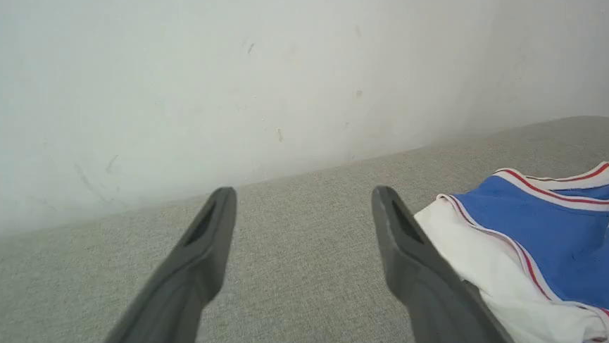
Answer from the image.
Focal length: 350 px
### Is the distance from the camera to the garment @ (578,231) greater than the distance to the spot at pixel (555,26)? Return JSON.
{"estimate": false}

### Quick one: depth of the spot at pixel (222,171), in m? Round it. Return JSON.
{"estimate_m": 0.52}

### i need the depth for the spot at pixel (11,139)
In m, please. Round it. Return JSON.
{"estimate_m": 0.41}

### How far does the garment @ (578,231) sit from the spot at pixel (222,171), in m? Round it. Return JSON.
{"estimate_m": 0.42}

